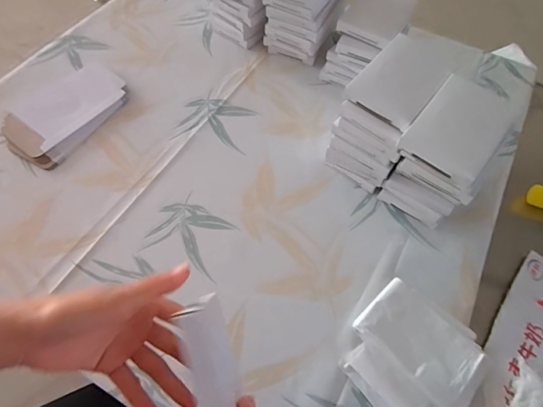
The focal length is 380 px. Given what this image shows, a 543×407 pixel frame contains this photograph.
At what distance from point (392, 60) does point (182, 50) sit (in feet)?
1.318

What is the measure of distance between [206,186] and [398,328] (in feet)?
1.017

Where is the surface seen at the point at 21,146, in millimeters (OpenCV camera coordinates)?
(-362, -83, 544)

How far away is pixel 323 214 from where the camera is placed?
1.706 feet

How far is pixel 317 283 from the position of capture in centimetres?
47.0

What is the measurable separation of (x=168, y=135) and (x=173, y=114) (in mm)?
42

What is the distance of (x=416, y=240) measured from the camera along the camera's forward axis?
0.504 meters

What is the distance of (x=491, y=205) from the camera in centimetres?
53.1

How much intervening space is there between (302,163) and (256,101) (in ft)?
0.462

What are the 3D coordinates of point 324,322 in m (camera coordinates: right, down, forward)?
(0.063, 0.142, 0.445)

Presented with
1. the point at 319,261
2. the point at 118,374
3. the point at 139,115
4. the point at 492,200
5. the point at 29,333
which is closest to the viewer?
the point at 29,333

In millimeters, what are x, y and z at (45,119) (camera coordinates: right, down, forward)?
(-343, -127, 568)

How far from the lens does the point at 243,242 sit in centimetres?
49.0

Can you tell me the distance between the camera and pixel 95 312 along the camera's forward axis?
0.870 ft

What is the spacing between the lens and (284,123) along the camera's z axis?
23.67 inches

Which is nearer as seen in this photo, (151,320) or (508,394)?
(151,320)

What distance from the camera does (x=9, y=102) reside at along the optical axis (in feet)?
1.897

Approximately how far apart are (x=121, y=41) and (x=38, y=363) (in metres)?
0.603

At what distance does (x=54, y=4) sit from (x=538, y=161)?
73.35 inches

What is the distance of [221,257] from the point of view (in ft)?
1.582

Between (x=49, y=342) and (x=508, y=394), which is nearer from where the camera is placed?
(x=49, y=342)

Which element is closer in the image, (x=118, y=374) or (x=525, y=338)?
(x=118, y=374)

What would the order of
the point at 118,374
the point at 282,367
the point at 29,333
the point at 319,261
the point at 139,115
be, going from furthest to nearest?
the point at 139,115
the point at 319,261
the point at 282,367
the point at 118,374
the point at 29,333
